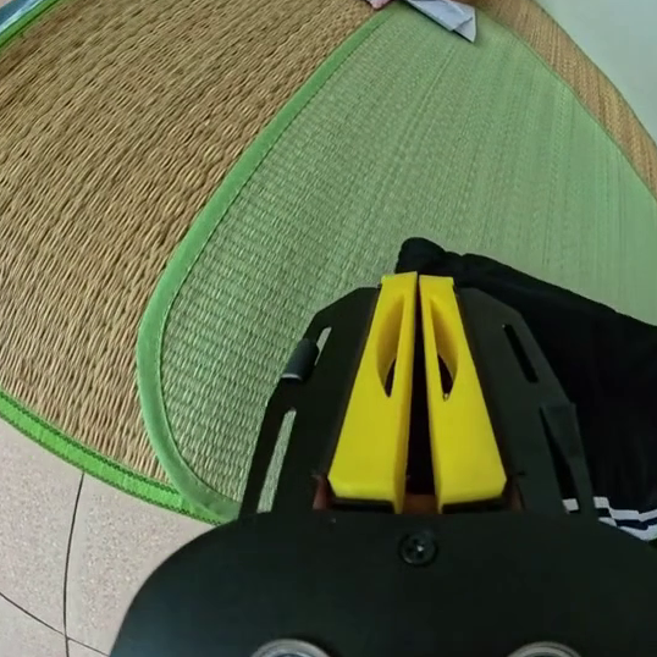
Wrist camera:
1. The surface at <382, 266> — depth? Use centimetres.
23.6 cm
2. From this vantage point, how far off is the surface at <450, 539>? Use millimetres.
49 mm
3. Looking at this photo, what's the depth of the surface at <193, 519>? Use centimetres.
17.7 cm
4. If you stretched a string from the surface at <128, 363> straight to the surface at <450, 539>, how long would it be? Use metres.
0.185 m
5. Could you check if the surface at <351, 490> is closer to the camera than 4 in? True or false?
true
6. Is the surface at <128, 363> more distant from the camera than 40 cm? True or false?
false
